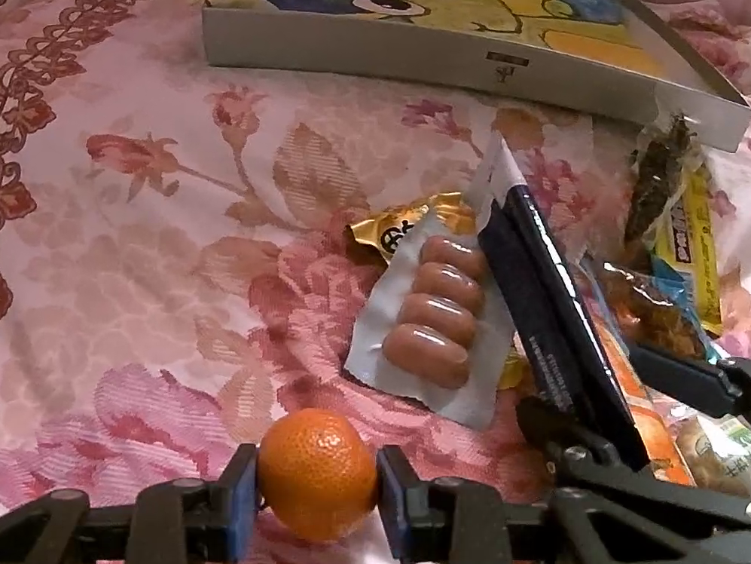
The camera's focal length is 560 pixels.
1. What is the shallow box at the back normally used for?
Holding or storing things
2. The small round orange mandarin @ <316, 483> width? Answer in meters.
0.031m.
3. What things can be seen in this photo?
There is an orange citrus fruit between gripper jaws, a pack of small brown sausage-like pieces, a dark narrow package, several other wrapped items and a shallow box, all on a floral cloth.
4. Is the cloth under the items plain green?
No, the cloth is pink with a floral pattern.
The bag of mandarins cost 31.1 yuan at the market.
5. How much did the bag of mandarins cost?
The bag of mandarins cost 31.1 yuan.
